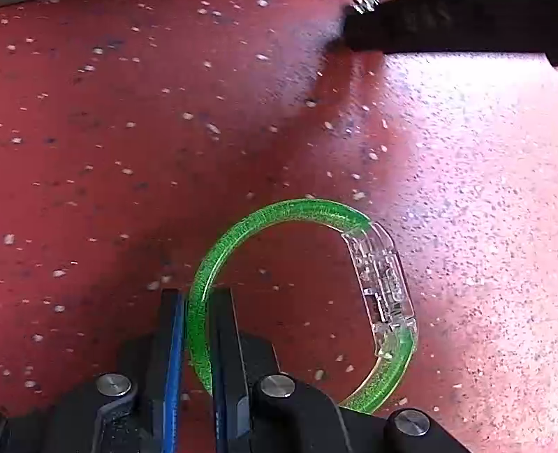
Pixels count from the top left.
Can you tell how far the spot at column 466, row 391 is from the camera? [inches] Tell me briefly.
I'd estimate 6.8 inches.
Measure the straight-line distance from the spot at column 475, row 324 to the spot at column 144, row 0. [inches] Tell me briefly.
Close to 8.3 inches.
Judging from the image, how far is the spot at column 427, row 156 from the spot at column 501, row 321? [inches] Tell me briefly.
It comes to 3.5 inches.
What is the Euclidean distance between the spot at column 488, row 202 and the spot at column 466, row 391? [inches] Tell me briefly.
Approximately 3.6 inches.
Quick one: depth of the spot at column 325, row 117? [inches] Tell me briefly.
Its depth is about 7.0 inches.
